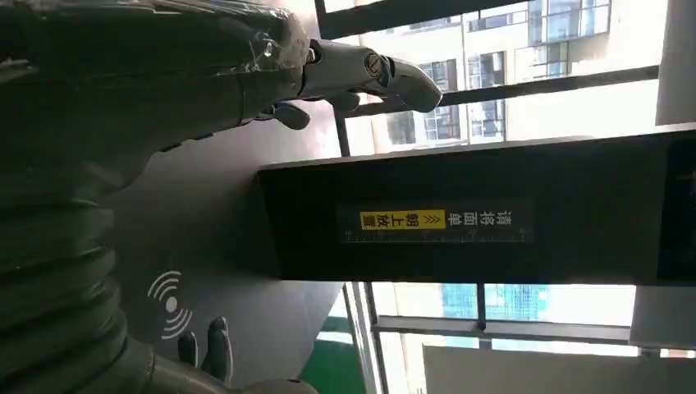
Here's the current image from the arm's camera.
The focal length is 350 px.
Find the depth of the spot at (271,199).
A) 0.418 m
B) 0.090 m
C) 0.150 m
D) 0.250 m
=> A) 0.418 m
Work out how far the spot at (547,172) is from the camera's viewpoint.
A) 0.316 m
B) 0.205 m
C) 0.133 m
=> A) 0.316 m
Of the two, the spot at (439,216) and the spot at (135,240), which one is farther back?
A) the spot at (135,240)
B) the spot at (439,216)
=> B) the spot at (439,216)
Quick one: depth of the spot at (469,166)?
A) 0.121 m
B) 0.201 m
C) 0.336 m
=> C) 0.336 m
